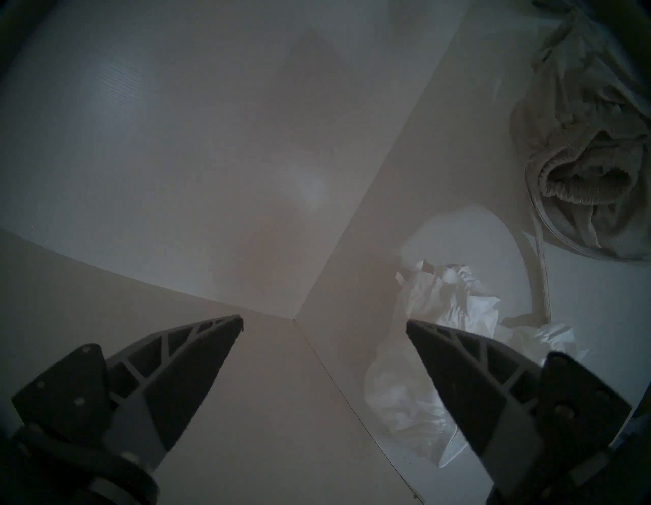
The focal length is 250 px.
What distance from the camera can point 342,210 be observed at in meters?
0.502

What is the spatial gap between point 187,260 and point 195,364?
362mm

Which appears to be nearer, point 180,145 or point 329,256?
point 180,145

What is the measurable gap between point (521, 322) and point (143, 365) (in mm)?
323

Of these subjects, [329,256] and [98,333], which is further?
[329,256]

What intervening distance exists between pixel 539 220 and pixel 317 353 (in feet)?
1.329

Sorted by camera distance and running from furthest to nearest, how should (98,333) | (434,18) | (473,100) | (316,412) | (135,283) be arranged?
(434,18) → (473,100) → (135,283) → (316,412) → (98,333)

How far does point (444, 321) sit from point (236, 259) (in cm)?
33.9

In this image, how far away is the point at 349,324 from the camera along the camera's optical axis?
0.428m

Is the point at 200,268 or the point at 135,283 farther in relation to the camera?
the point at 200,268

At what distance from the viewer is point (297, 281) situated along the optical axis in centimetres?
51.3

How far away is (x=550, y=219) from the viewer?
0.227 m

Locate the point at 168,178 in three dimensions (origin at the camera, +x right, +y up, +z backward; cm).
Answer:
(-22.5, 10.5, -33.5)

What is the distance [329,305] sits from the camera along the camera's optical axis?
483 millimetres

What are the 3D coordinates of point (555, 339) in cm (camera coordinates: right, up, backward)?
(22.0, -8.4, -19.5)

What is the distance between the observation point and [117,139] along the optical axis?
0.930ft

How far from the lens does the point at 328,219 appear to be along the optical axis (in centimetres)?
49.4

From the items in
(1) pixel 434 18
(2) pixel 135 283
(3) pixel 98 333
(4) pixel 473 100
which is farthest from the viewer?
(1) pixel 434 18

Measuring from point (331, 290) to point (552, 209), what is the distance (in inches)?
14.63

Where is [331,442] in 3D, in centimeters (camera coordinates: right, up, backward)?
(1.0, -23.7, -28.1)

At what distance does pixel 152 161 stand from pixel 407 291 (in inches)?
15.28

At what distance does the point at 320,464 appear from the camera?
242 millimetres

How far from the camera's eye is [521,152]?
0.964 feet
